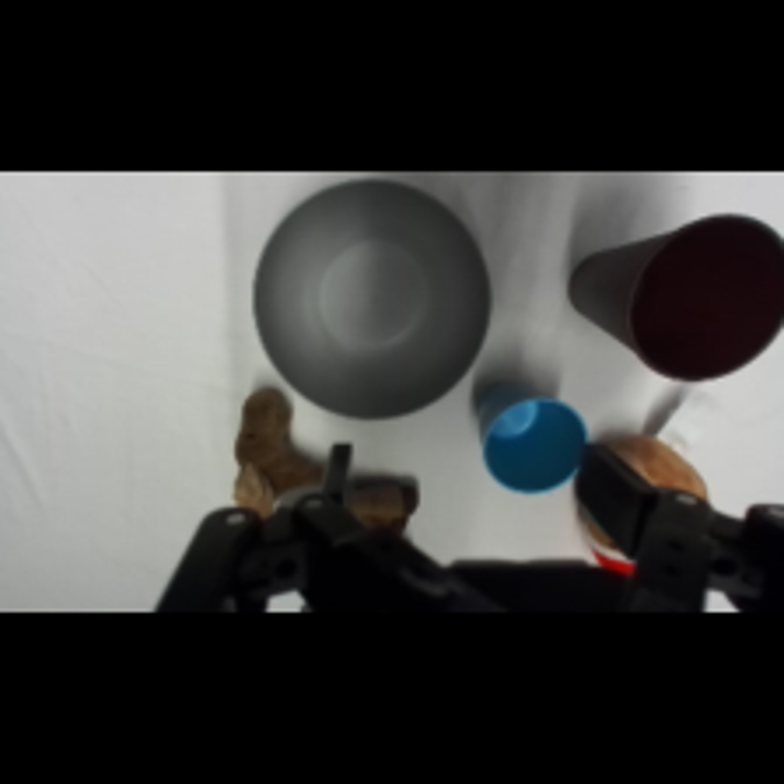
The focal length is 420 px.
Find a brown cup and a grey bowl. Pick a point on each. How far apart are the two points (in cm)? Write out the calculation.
Brown cup: pixel (691, 299), depth ≈ 30.2 cm
Grey bowl: pixel (372, 299), depth ≈ 36.4 cm
Offset in the image plane ≈ 23.1 cm
Depth offset = 36.4 - 30.2 = 6.2 cm
Distance = √(offset in the image plane² + depth offset²) = √(23.1² + 6.2²) = 23.9 cm
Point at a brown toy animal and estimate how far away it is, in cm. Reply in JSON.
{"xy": [281, 460], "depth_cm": 37.6}
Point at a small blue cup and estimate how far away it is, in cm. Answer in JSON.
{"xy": [533, 442], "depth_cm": 37.9}
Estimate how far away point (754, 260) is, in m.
0.247
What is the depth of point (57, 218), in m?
0.353
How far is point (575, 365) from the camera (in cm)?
38.2
